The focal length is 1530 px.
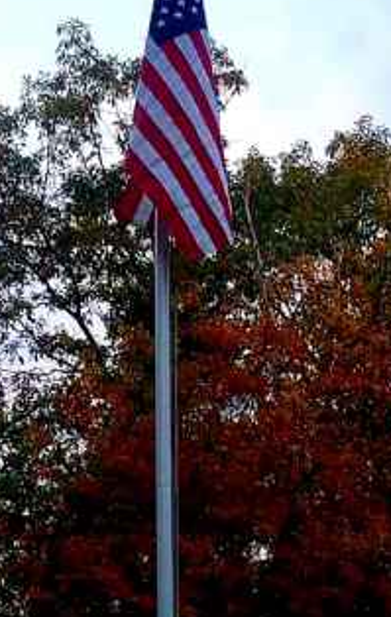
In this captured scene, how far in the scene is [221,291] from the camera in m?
23.6

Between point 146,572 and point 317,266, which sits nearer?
point 146,572

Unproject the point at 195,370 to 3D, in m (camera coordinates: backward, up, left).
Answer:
(-18.90, -0.76, 0.00)

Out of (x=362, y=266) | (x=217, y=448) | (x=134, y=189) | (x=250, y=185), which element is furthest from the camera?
(x=250, y=185)

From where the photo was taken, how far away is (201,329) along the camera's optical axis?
61.8 feet

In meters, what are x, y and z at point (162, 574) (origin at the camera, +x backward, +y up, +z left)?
(-9.54, -1.66, 0.21)

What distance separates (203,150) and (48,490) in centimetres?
1076

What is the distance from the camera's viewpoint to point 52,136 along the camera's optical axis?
2598 cm

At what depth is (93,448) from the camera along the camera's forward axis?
19.3 meters

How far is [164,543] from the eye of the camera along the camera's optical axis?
9.51 m

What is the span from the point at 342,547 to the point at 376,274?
682cm

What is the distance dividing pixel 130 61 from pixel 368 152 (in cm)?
436

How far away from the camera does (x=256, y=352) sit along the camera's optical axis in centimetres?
1887

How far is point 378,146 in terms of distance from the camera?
26.7 m

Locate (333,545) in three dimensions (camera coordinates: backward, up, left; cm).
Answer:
(-1704, -263, -153)

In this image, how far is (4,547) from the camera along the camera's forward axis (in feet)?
66.3

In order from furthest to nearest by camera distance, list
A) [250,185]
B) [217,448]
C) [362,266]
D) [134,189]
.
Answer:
[250,185] → [362,266] → [217,448] → [134,189]

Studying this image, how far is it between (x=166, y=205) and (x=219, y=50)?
1790 centimetres

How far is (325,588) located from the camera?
16980 millimetres

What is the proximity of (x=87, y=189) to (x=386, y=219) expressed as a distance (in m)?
4.88

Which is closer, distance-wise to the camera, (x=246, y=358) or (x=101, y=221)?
(x=246, y=358)

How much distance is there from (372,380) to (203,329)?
2.16 meters

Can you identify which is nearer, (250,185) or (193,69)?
(193,69)
